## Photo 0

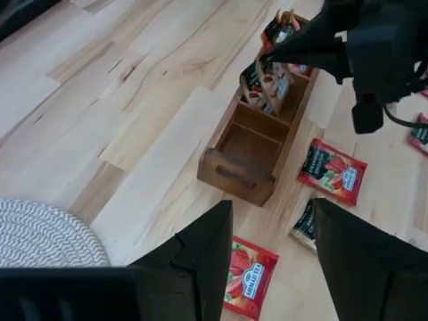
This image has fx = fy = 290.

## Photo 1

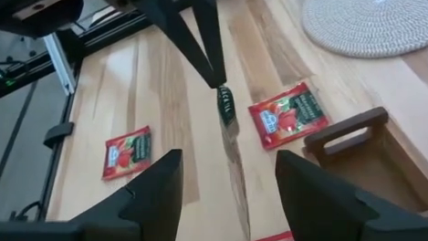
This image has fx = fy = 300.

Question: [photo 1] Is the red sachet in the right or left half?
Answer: right

